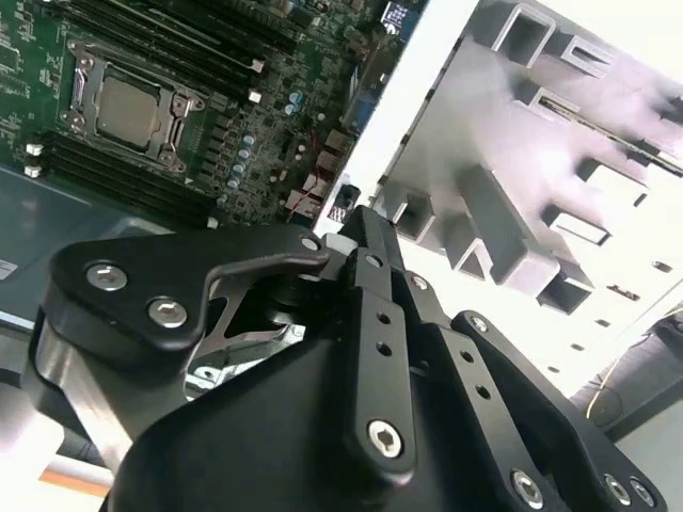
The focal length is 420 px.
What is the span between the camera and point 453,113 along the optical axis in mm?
330

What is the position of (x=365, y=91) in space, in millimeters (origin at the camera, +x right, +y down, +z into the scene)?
(13, -80, 209)

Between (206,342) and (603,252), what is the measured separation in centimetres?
40.8

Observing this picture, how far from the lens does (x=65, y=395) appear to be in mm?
79

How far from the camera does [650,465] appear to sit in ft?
5.215

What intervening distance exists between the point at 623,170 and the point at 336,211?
0.282m

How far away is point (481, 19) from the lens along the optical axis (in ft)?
0.966

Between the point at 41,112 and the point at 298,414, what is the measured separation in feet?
1.222

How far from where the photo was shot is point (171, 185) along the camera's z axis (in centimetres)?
35.9

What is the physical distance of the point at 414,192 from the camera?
0.364m

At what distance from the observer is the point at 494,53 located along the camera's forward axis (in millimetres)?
305

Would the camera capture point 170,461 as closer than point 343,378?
Yes

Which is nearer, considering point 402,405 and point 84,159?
point 402,405

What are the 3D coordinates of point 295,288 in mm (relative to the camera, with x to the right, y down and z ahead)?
(-12, 9, 112)

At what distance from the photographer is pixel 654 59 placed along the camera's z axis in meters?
0.308

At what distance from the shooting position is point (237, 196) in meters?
0.362

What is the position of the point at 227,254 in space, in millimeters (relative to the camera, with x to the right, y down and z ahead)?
(-25, 0, 96)

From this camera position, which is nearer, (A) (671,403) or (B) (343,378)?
(B) (343,378)

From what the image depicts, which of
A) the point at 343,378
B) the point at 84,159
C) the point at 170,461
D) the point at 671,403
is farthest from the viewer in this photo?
the point at 671,403

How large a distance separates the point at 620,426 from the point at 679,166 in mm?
1851

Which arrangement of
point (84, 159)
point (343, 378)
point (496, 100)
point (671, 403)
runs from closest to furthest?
point (343, 378) → point (496, 100) → point (84, 159) → point (671, 403)

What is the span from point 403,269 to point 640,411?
2.043 m

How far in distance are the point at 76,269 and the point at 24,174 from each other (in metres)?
0.365
